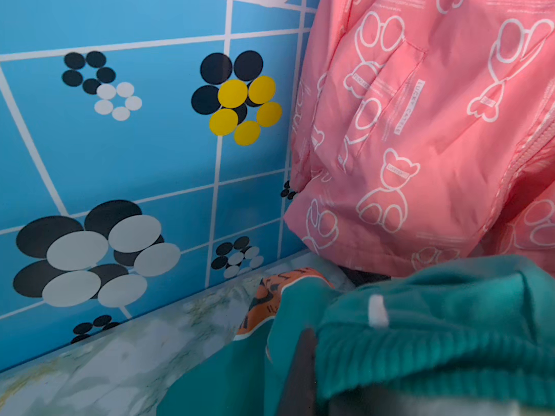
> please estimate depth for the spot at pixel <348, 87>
267 mm
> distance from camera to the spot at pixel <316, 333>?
96 mm
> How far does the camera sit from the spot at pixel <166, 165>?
415 mm
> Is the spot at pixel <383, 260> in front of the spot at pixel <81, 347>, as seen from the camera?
yes
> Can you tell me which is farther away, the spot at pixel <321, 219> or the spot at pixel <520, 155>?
the spot at pixel <321, 219>
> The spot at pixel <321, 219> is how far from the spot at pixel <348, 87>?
110 mm
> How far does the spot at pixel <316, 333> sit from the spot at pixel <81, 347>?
493 mm
